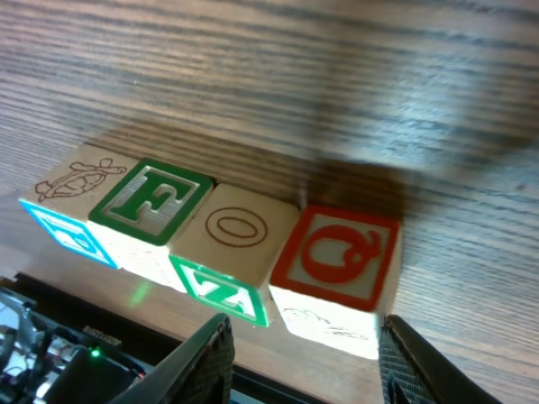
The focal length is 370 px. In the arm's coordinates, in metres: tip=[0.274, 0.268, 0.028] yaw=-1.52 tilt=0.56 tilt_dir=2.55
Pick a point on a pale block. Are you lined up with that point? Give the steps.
Pale block: pixel (142, 217)
Going straight down, the gripper lands at: (309, 318)
Error right in the image ≈ -0.058 m
Error up in the image ≈ 0.007 m
Image right, in the arm's axes = (cos(yaw), sin(yaw)) = (cos(-1.52), sin(-1.52)) = (0.051, -0.999)
Image up, in the arm's axes = (-sin(yaw), cos(yaw)) = (0.999, 0.051)
Move = error right * image right + error up * image up = -0.058 * (0.051, -0.999) + 0.007 * (0.999, 0.051) = (0.004, 0.058) m
New position = tip + move = (0.274, 0.268) + (0.004, 0.058) = (0.278, 0.326) m
Length of the move = sqrt(0.004^2 + 0.058^2) = 0.058 m
Lined up (within 0.02 m)? 0.058 >= 0.02, so no
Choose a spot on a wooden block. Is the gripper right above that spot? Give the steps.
Wooden block: pixel (231, 241)
Going straight down, the gripper lands at: (309, 318)
Error right in the image ≈ -0.028 m
Error up in the image ≈ 0.005 m
Image right, in the arm's axes = (cos(yaw), sin(yaw)) = (cos(-1.52), sin(-1.52)) = (0.051, -0.999)
Image up, in the arm's axes = (-sin(yaw), cos(yaw)) = (0.999, 0.051)
Move = error right * image right + error up * image up = -0.028 * (0.051, -0.999) + 0.005 * (0.999, 0.051) = (0.004, 0.028) m
New position = tip + move = (0.274, 0.268) + (0.004, 0.028) = (0.278, 0.296) m
Length of the move = sqrt(0.004^2 + 0.028^2) = 0.028 m
Lined up (within 0.02 m)? 0.028 >= 0.02, so no
